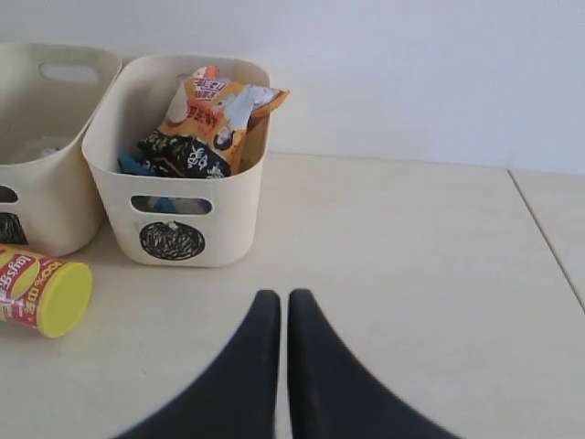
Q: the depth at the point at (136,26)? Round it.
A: That's 56 centimetres.
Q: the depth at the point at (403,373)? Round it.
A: That's 44 centimetres.
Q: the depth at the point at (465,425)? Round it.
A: That's 41 centimetres.
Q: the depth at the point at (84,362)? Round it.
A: That's 43 centimetres.
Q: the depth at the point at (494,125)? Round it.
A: That's 65 centimetres.
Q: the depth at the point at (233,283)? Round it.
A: That's 50 centimetres.
